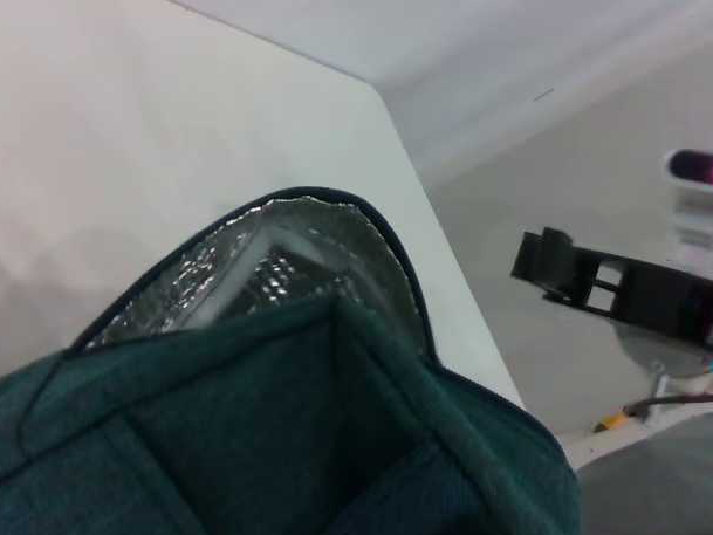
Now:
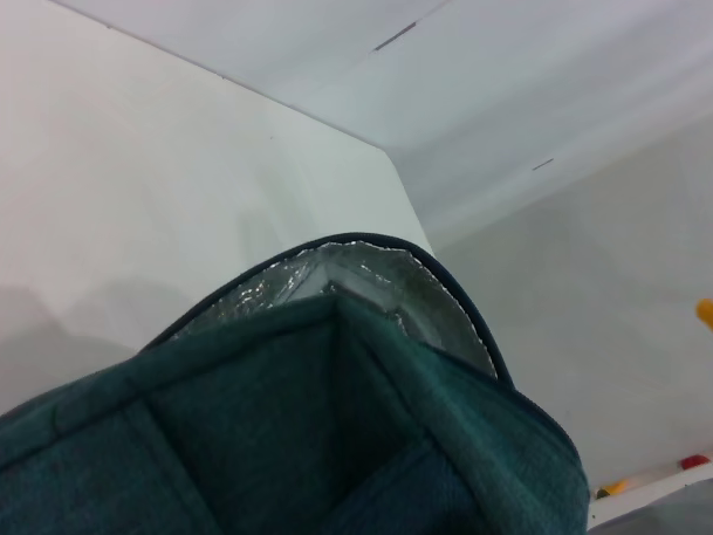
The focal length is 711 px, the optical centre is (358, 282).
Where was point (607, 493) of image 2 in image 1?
[605, 427]
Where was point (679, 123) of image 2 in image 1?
[683, 49]
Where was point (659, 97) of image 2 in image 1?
[663, 22]
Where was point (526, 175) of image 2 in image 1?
[523, 107]
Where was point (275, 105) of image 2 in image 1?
[249, 39]
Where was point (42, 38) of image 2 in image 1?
out of view
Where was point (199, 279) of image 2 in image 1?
[163, 234]
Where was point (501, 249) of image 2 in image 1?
[497, 185]
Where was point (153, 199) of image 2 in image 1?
[109, 148]
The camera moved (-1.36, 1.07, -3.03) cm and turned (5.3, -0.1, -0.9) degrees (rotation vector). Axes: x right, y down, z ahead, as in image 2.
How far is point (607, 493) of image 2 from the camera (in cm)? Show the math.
In image 1: (605, 427)
Lens distortion: small
With the camera's turn undone = (605, 427) rotated by (-5.3, 0.1, 0.9) degrees = (609, 501)
Parallax in y = 501 − 493 = 8 px, too small to triangulate
Depth by eye ≈ 166.3 cm
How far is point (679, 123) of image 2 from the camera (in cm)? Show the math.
In image 1: (683, 49)
Lens distortion: small
With the camera's turn undone = (683, 49) rotated by (-5.3, 0.1, 0.9) degrees = (679, 125)
Parallax in y = 125 − 123 = 2 px, too small to triangulate
Depth by eye ≈ 143.1 cm
